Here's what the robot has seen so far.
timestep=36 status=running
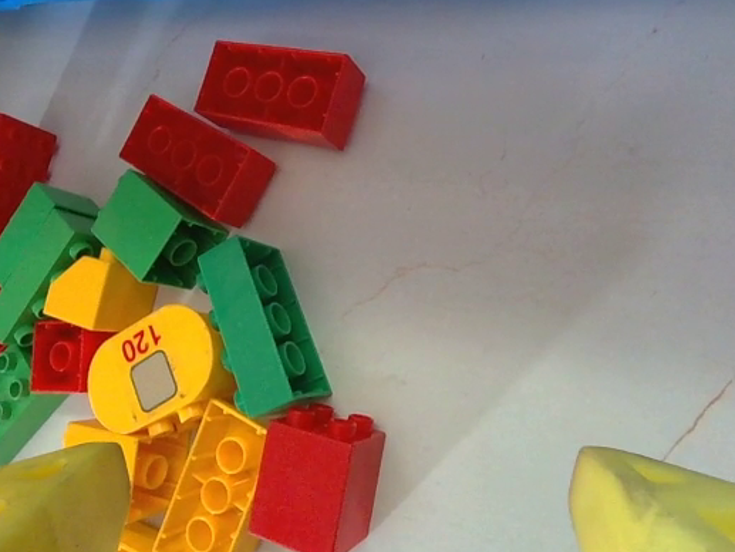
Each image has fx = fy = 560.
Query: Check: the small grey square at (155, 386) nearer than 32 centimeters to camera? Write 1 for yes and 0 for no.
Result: 1
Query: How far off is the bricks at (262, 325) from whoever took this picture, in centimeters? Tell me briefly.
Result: I'd estimate 19.3 centimeters.
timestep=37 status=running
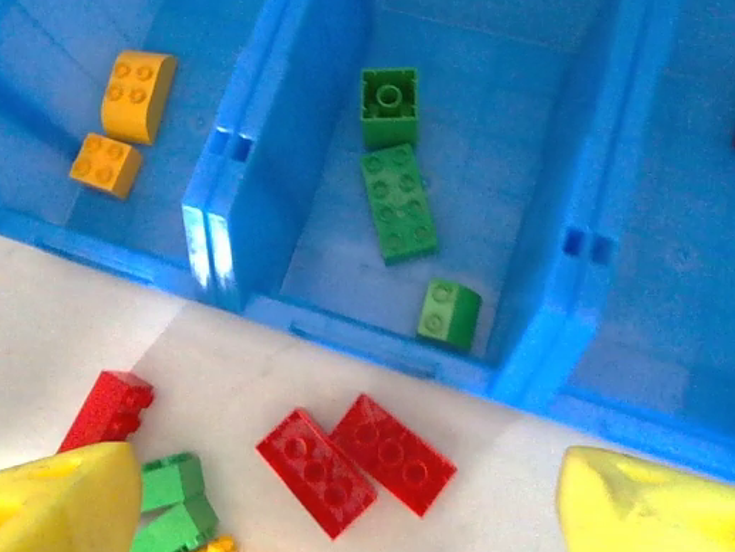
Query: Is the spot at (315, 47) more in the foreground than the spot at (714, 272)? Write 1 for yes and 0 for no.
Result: 1
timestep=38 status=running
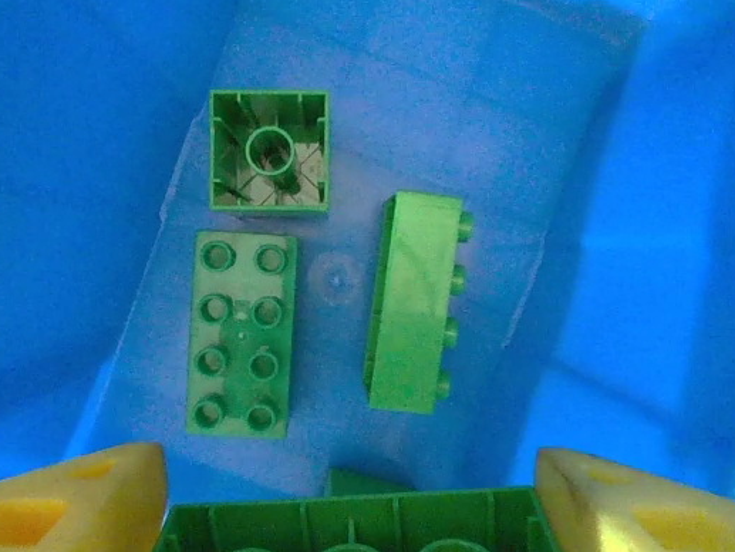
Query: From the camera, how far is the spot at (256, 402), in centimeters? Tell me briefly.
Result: 16.8 centimeters or so.
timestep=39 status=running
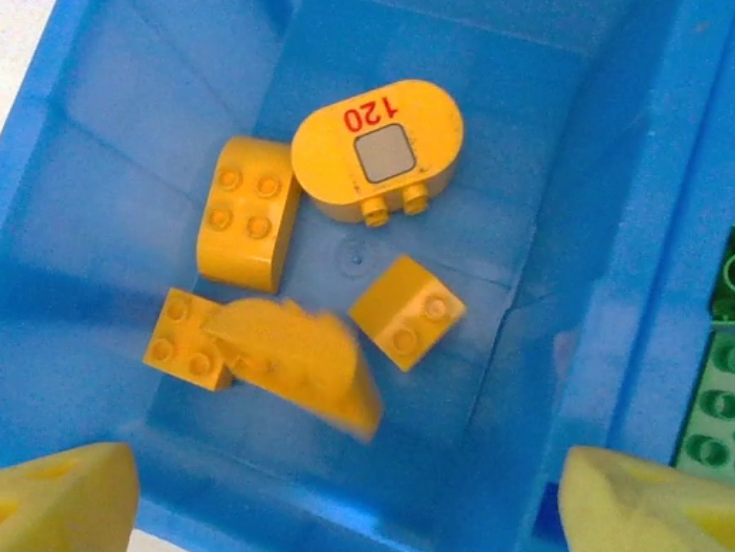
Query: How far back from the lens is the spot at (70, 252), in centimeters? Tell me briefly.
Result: Estimated at 15.5 centimeters.
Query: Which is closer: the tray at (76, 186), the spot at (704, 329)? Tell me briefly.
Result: Pretty sure it's the spot at (704, 329).
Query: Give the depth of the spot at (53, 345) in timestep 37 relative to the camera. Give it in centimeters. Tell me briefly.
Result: 34.3 centimeters.
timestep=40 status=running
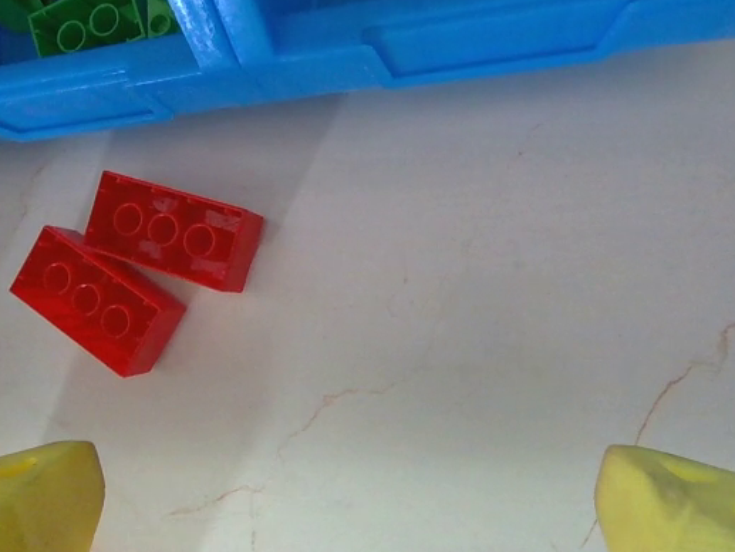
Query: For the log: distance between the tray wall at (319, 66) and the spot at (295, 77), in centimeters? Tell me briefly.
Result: It's about 1.2 centimeters.
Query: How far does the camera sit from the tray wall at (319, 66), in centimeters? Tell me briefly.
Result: It's 17.4 centimeters away.
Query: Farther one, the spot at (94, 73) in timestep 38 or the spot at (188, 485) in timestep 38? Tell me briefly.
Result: The spot at (188, 485) in timestep 38 is farther.
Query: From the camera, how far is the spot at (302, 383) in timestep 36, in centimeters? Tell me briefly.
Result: It's 20.9 centimeters away.
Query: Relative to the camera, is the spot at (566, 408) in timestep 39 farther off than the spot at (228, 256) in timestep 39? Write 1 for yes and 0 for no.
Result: 0
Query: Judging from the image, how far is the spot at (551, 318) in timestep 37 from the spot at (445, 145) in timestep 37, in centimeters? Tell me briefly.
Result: Just about 16.4 centimeters.
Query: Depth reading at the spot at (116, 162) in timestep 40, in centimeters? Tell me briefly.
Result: 23.9 centimeters or so.
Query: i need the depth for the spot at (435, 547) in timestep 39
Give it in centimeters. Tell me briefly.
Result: That's 20.0 centimeters.
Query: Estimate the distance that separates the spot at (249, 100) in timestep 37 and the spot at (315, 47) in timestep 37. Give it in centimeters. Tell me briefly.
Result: 5.5 centimeters or so.
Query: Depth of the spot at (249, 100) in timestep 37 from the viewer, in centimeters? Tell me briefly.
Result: The spot at (249, 100) in timestep 37 sits about 24.4 centimeters away.
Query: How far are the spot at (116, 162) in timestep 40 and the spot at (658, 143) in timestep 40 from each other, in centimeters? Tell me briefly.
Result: Roughly 21.7 centimeters in a straight line.
